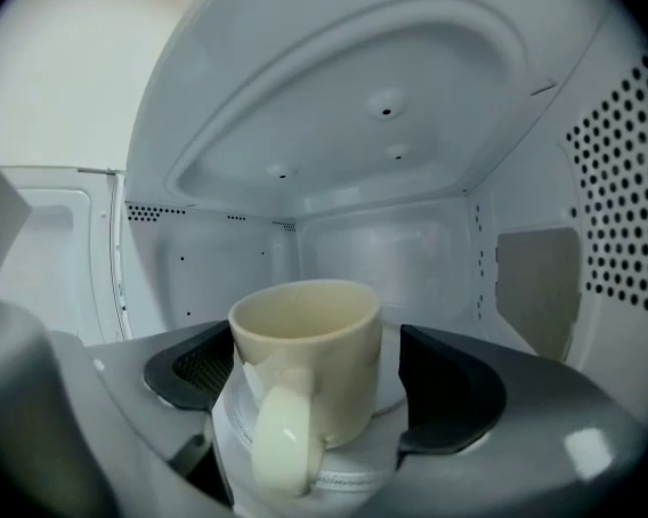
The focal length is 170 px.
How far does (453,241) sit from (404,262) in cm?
8.1

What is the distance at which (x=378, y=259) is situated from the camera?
278 millimetres

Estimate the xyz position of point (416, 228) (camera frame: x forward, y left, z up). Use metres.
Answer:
(0.243, -0.142, 0.044)

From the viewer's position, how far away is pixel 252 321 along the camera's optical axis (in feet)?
0.291

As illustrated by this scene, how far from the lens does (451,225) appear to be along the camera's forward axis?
0.219 meters

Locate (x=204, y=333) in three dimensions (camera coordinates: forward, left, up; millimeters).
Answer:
(63, 51, -33)

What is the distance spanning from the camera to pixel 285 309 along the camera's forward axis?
0.326 feet

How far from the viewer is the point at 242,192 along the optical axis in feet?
0.586

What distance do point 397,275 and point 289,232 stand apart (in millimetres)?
212

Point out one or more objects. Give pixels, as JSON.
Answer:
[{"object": "cup", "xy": [310, 354]}]

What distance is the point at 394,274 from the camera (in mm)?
267

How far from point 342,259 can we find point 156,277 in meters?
0.272

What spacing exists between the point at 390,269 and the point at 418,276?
4.4cm

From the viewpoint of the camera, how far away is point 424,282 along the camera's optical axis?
24.6 centimetres

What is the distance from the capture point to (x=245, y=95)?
0.063 meters
